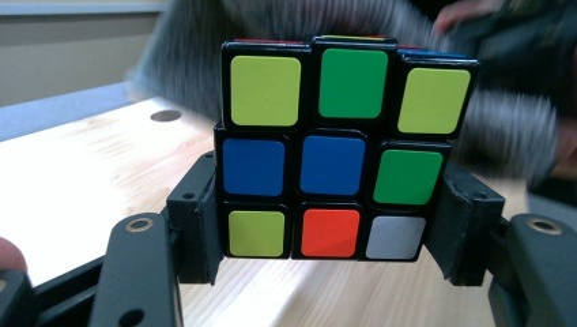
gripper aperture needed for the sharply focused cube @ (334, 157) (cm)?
6.1 cm.
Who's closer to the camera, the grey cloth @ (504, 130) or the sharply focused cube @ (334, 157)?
The sharply focused cube.
